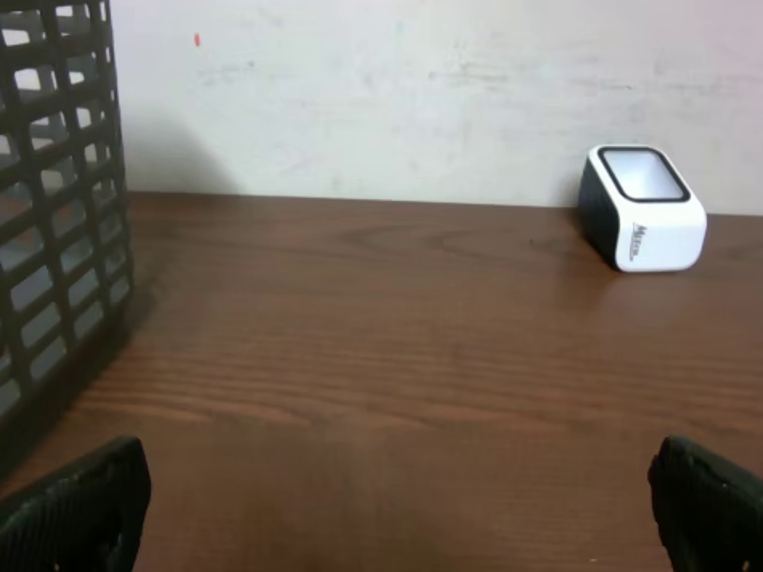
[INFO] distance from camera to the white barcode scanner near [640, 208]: 46.7 cm.
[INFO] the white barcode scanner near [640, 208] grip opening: 11.3 cm.
